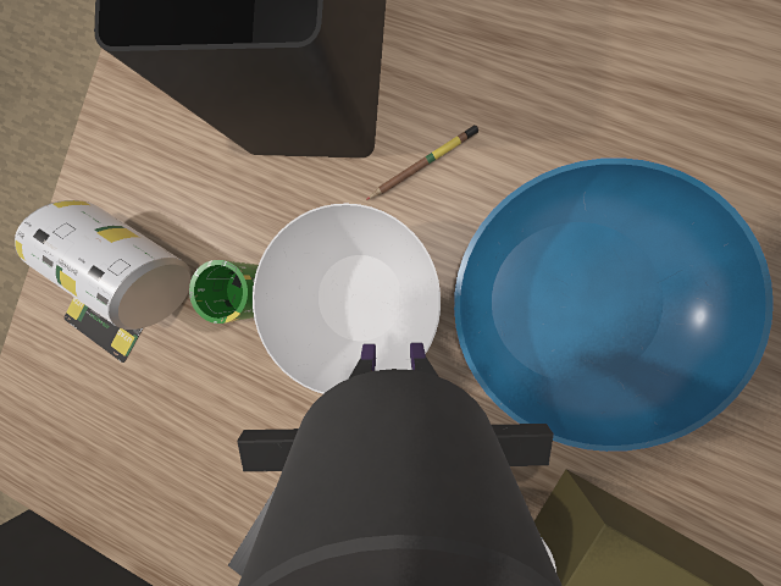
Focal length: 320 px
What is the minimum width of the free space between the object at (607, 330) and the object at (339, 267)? 0.5 inches.
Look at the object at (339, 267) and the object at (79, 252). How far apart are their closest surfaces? 3.6 inches.
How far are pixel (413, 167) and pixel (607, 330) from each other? 8.3 inches.
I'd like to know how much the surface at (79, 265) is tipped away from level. 7 degrees.
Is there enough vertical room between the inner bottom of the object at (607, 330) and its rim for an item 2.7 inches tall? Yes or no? No.
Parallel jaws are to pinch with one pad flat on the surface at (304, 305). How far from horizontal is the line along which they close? 38 degrees.
